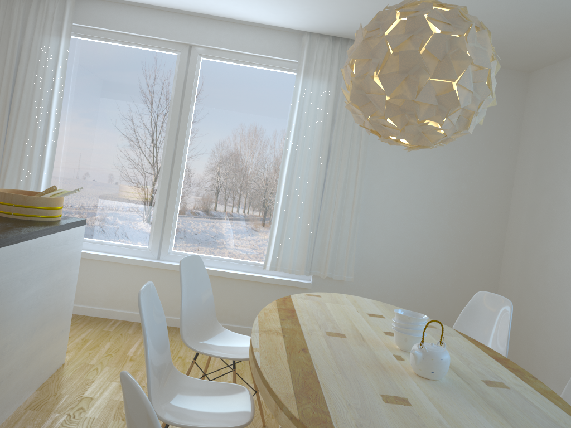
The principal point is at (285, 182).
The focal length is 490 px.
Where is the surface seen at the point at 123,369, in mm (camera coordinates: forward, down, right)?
(3253, 1233, -1068)

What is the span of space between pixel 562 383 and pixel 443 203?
5.42 ft

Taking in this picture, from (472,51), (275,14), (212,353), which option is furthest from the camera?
(275,14)

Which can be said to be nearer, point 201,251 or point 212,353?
point 212,353

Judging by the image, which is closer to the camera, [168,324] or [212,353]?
[212,353]

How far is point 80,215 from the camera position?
4.33 metres

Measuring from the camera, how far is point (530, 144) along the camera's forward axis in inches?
170

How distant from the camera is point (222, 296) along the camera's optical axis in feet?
14.2

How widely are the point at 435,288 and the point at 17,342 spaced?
335 centimetres

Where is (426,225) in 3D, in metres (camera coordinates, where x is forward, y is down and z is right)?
(4.44, 0.39, 1.27)

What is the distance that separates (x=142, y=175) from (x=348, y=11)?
2226mm

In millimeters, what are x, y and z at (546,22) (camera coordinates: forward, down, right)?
(3315, -1077, 1755)

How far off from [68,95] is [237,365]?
2704 mm

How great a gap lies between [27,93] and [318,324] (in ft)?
10.6

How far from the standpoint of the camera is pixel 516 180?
4463 millimetres

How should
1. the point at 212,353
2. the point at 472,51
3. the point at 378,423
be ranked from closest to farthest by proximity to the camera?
the point at 378,423 < the point at 472,51 < the point at 212,353

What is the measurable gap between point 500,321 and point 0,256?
104 inches

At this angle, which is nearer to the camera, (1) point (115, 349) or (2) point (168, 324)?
(1) point (115, 349)

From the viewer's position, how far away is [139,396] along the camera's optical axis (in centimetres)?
101

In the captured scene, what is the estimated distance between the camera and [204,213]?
14.4 ft

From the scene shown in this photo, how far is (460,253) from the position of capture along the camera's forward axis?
4464 millimetres

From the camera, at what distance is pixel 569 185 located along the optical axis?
3701 millimetres

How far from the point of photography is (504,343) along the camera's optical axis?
9.16 feet
